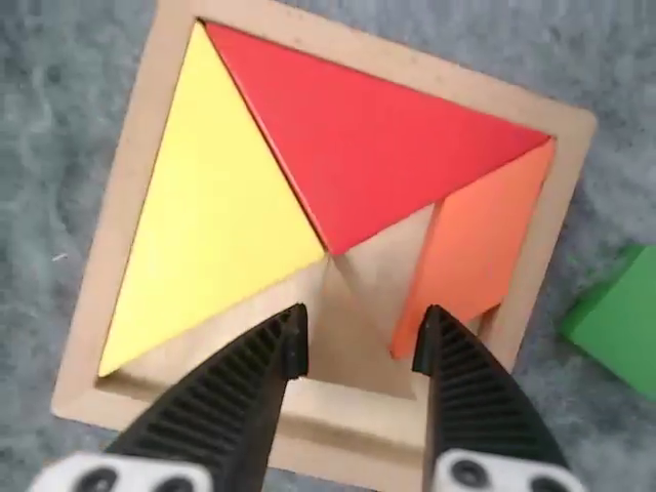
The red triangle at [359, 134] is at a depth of 128 millimetres.
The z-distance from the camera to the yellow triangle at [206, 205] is 126 millimetres.
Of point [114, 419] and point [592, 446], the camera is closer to point [114, 419].
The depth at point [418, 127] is 129 millimetres.
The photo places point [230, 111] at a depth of 124 millimetres.
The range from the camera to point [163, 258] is 126 millimetres.
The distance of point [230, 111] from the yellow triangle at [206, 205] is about 26 millimetres.
